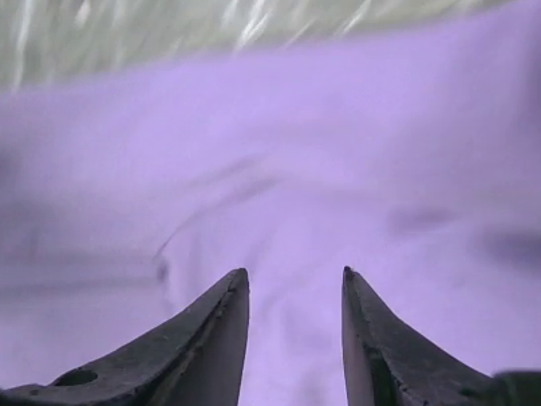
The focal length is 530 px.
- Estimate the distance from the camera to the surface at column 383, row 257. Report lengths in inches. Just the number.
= 9.5
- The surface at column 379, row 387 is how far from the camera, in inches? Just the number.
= 2.9
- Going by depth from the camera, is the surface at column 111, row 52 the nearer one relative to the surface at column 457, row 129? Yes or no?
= no
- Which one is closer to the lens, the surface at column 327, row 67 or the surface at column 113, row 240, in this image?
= surface at column 327, row 67
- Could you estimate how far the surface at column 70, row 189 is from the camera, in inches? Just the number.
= 13.0
